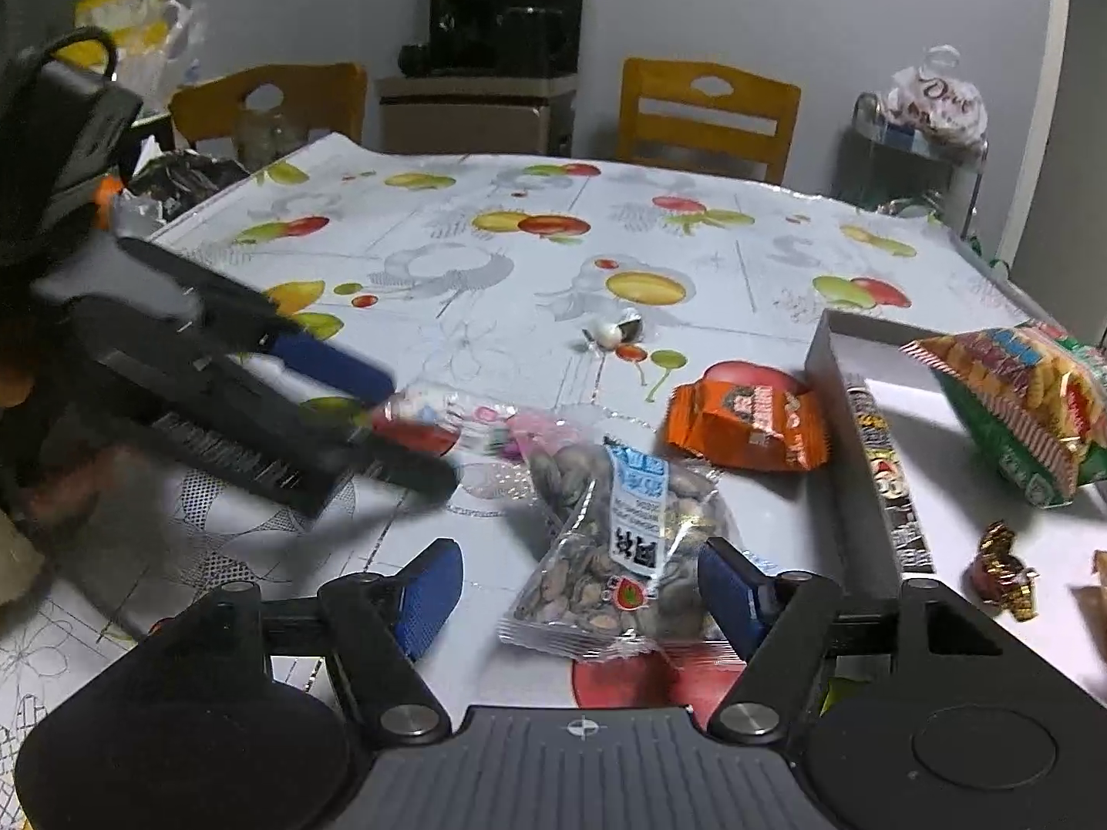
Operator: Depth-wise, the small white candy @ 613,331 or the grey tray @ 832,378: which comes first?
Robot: the grey tray
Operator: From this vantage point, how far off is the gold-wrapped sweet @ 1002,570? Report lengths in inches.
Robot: 6.7in
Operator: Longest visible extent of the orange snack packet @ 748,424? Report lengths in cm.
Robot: 6.9cm
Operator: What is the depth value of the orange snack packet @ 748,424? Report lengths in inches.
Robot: 8.9in
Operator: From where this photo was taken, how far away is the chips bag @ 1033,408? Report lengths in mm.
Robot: 186mm
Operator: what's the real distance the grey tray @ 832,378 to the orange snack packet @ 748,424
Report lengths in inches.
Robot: 2.2in
